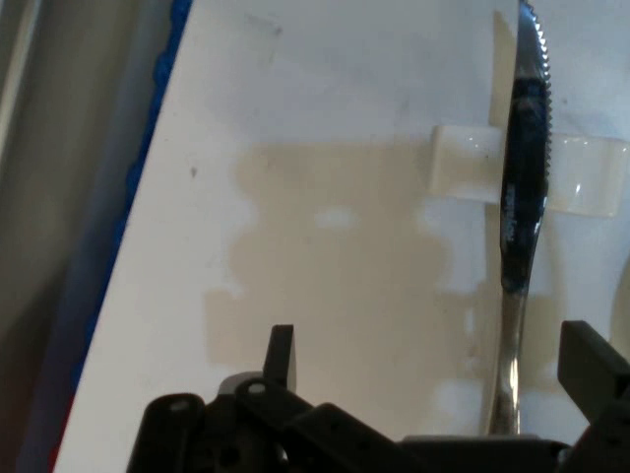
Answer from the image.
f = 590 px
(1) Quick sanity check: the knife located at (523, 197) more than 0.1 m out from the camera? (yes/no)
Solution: yes
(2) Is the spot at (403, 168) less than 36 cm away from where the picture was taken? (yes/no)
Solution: yes
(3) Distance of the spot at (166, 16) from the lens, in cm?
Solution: ~31.8 cm
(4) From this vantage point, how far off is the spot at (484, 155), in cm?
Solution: ~25.1 cm
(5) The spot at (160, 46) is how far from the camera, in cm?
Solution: ~32.5 cm
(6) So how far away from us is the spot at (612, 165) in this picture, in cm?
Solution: ~24.0 cm
